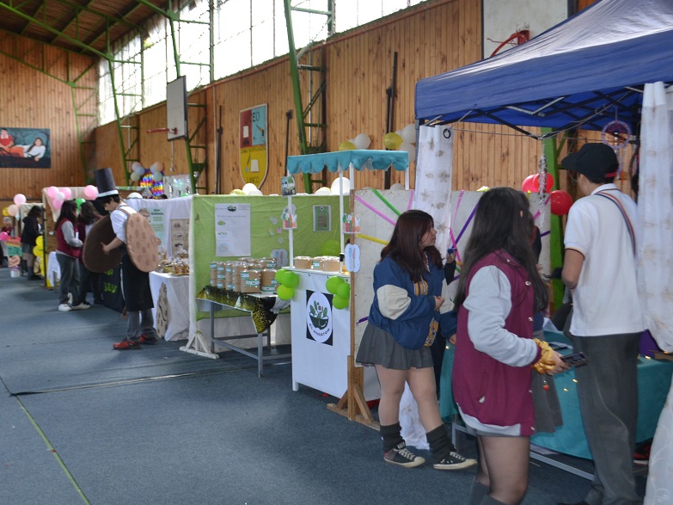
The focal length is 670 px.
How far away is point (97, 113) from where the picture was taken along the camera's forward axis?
802 inches

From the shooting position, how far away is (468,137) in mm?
7335

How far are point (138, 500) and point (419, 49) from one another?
6368 mm

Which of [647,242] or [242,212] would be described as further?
[242,212]

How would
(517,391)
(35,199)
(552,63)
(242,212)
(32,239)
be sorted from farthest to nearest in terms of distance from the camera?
1. (35,199)
2. (32,239)
3. (242,212)
4. (552,63)
5. (517,391)

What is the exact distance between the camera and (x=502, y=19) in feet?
20.4

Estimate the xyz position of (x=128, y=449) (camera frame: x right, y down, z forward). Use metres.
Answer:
(-1.12, 1.06, 3.59)

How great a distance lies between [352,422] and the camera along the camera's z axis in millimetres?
3997

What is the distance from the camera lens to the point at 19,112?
750 inches

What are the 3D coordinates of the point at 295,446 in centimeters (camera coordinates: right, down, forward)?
(-22, 104, 364)

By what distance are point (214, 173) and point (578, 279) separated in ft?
37.9

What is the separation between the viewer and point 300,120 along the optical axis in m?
9.74

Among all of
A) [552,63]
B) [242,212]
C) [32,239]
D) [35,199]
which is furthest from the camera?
[35,199]

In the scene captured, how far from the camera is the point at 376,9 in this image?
884 centimetres

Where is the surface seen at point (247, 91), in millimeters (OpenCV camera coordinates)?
(-1589, -2883, 12020)

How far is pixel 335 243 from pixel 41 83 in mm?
16777

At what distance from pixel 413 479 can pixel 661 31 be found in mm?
2154

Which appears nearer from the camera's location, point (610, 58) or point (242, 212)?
point (610, 58)

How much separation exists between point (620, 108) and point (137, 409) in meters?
3.40

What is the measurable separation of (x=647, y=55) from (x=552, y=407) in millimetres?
1320

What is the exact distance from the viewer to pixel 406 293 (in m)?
3.00

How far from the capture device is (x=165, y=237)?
22.9 ft

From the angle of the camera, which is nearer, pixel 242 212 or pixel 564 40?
pixel 564 40
